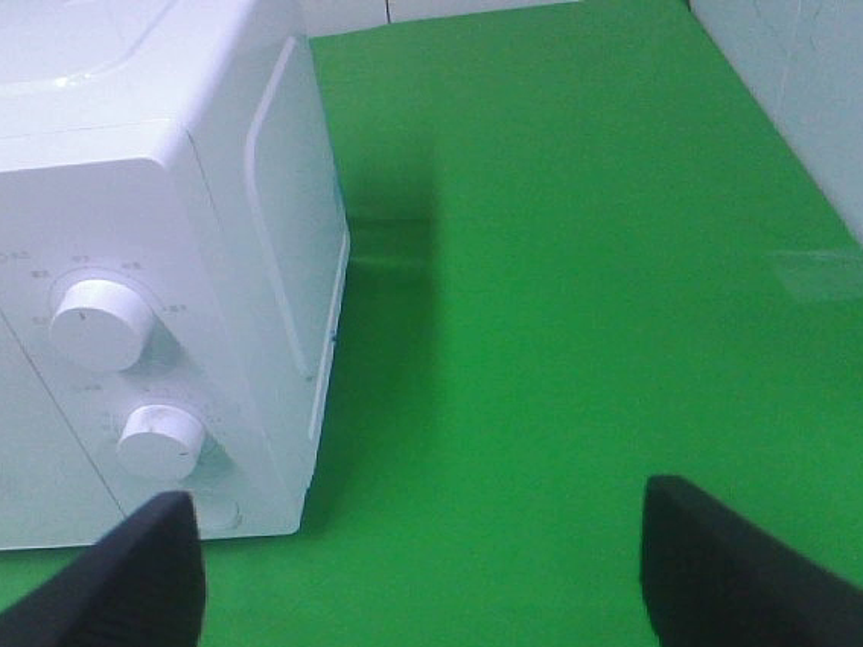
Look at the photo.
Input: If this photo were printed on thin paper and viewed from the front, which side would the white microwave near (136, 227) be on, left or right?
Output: left
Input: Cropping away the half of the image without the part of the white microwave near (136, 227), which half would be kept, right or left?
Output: left
